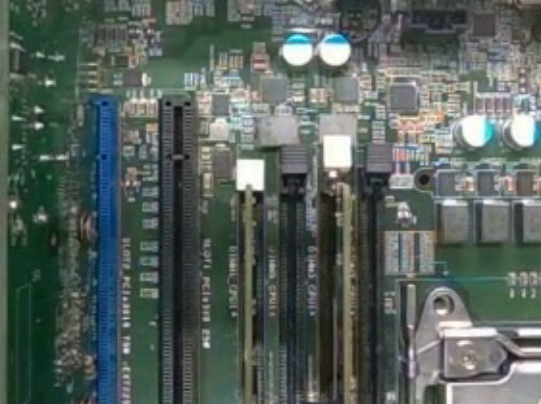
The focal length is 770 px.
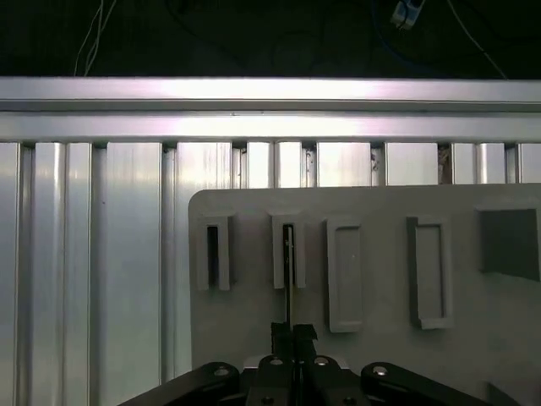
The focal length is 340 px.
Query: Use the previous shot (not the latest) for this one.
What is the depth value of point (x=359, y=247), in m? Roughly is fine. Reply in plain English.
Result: 0.20 m from the camera.
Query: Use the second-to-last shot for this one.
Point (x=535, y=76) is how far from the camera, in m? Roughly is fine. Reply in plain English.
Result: Roughly 0.20 m from the viewpoint.
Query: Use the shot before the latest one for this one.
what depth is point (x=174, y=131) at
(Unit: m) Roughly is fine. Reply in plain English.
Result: Estimated at 0.19 m.
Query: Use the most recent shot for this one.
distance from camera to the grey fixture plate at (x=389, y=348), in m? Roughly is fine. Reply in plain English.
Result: The camera is 0.18 m from the grey fixture plate at (x=389, y=348).
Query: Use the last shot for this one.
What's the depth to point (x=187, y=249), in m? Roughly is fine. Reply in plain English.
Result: Somewhere near 0.19 m.
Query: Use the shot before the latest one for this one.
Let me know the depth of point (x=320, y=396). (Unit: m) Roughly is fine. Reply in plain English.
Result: Roughly 0.19 m from the viewpoint.
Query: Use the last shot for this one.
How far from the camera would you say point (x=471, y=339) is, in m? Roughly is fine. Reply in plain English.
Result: Roughly 0.18 m from the viewpoint.
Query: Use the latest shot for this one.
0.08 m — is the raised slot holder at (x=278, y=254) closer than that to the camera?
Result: no
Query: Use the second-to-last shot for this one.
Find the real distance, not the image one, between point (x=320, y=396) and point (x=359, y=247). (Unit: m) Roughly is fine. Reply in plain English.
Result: The distance is about 0.04 m.
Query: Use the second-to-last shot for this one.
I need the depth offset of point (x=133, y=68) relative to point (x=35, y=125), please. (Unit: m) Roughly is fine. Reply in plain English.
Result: The gap is 0.06 m.
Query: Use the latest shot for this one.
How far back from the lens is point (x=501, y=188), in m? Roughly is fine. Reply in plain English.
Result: I'd say 0.19 m.
